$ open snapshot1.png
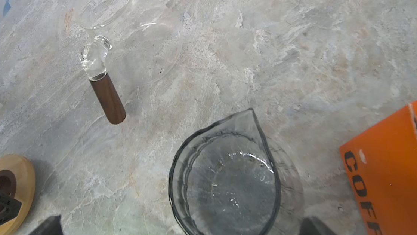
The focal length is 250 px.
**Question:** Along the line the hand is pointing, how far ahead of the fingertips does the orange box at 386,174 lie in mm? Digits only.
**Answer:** 55

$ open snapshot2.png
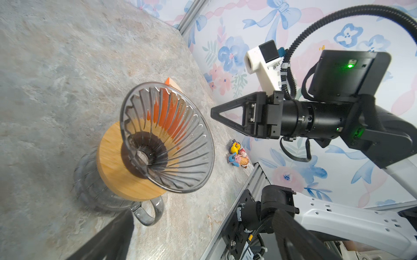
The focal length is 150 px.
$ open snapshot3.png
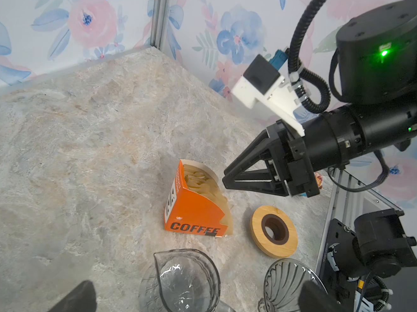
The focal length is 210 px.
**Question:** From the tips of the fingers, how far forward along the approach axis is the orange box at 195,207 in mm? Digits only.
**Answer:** 211

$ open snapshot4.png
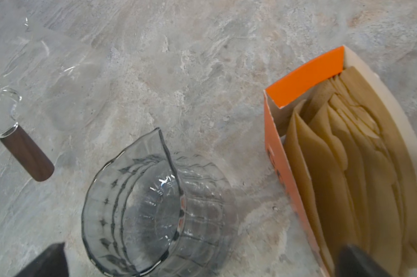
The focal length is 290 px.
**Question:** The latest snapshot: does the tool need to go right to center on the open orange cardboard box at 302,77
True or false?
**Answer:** True

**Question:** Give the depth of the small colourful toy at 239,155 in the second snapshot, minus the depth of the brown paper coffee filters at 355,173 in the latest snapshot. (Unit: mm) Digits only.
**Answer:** 354

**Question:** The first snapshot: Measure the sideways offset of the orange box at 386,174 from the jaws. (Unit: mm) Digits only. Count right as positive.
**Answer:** 130

